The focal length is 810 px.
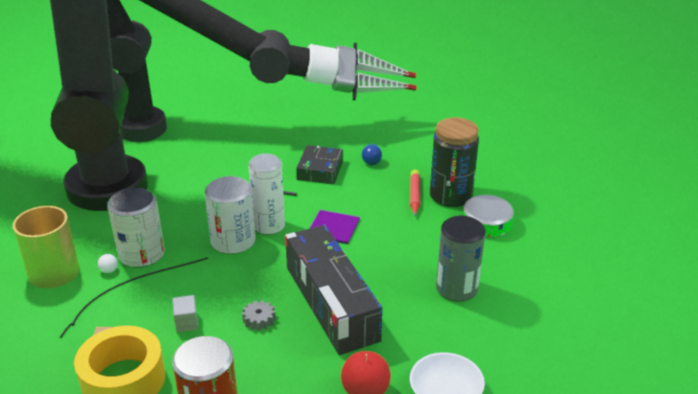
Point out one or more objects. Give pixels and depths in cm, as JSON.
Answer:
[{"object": "ball", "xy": [372, 154], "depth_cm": 152.6}, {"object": "block", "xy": [184, 313], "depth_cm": 116.5}]

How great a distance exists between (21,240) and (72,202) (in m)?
0.229

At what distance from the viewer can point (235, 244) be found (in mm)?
1317

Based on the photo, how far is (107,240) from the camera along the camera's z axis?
1.361 meters

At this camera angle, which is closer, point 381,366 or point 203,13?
point 381,366

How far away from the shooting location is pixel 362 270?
4.258 feet

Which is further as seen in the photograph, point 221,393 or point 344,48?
point 344,48

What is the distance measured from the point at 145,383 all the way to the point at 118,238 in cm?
29.5

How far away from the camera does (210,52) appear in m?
1.958

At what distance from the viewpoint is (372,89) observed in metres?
1.568

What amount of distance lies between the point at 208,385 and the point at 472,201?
608 millimetres

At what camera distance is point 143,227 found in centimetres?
125.9

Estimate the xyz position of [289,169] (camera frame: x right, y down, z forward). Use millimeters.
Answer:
(-113, -53, 1540)

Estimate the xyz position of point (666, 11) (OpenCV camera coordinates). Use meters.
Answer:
(0.858, -0.500, 2.182)

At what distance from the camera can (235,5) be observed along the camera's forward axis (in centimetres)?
219.8

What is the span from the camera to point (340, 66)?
1.542 meters

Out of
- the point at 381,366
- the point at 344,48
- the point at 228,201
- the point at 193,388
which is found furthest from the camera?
the point at 344,48

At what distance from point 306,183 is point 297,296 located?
310 millimetres
